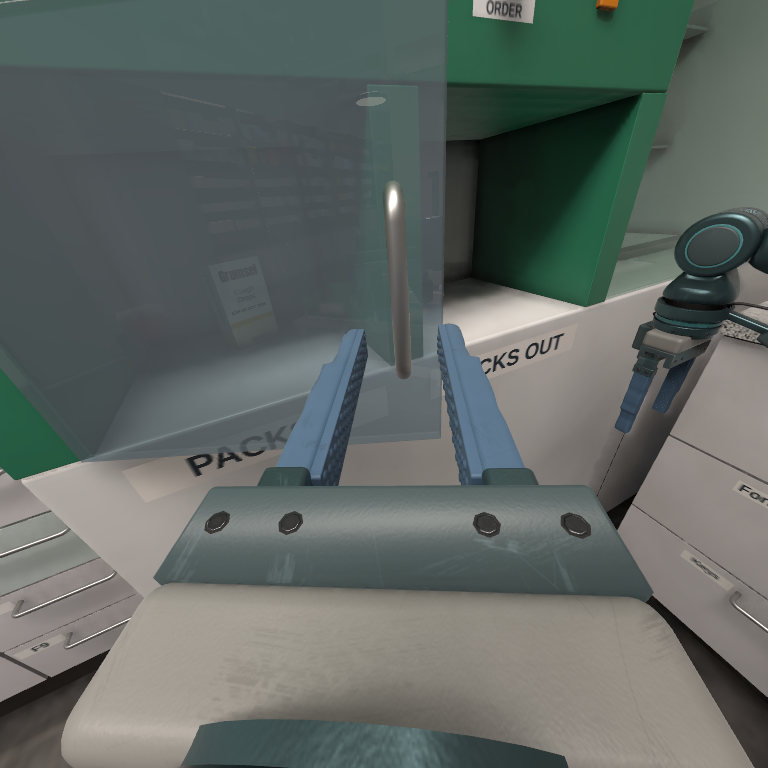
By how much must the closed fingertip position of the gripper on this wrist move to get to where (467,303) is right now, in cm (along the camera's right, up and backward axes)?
(15.2, 13.2, -41.8)

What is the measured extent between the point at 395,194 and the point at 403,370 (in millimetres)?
91

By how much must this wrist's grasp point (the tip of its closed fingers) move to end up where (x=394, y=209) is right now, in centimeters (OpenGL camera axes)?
(-0.5, 5.6, 2.8)

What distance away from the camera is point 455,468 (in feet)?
1.84

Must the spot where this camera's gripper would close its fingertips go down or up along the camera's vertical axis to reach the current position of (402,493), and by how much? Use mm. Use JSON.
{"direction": "down", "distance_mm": 46}

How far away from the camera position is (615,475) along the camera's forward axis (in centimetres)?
96.7

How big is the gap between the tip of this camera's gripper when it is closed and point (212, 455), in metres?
0.29

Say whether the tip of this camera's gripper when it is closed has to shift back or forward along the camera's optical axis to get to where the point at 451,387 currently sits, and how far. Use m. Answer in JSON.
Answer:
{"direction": "back", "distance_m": 0.056}

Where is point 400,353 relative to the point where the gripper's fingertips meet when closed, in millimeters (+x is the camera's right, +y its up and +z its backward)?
(0, -6, -10)

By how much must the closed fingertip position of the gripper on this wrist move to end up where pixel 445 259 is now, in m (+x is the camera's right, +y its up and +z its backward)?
(0.132, 0.264, -0.529)

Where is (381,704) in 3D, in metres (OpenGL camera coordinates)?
(0.000, -0.039, -0.036)

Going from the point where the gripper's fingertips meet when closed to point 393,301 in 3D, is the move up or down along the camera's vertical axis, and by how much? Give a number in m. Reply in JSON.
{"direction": "up", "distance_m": 0.020}

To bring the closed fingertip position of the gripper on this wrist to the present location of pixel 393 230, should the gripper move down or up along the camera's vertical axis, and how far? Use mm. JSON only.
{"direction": "up", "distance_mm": 49}

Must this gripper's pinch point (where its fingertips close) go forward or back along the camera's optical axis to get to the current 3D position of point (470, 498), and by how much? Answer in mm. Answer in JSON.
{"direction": "back", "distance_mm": 107}

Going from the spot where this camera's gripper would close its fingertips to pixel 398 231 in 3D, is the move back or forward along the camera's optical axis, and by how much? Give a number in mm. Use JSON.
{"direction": "back", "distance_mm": 24}

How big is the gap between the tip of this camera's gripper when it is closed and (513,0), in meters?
0.35

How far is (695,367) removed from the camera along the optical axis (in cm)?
84.5

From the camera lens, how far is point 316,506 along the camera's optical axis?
6.1 centimetres
